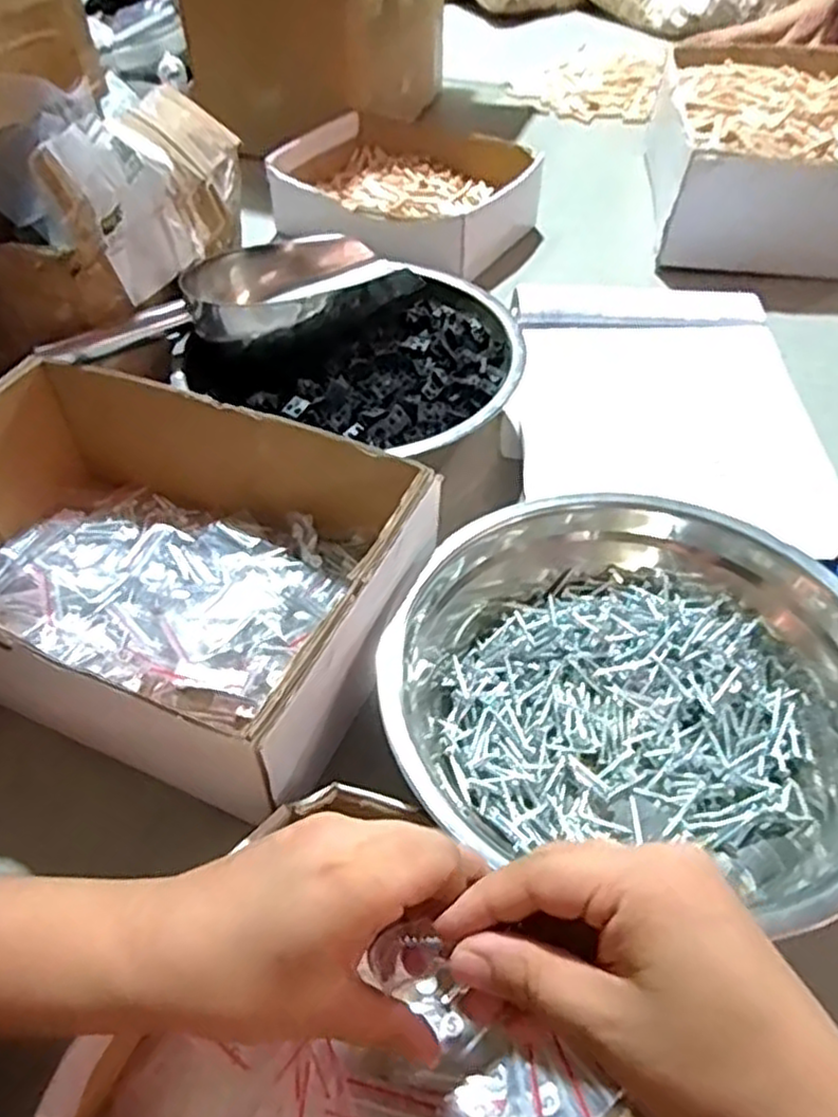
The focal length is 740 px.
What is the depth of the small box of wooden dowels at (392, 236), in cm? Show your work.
Endpoints: (265, 158), (536, 223)
Actual span ≈ 28.9 cm
Span in pixels = √((536 - 265)² + (223 - 158)²) = 279 px
Depth = focal length × actual span / span in pixels = 740 × 28.9 / 279 = 76.7 cm
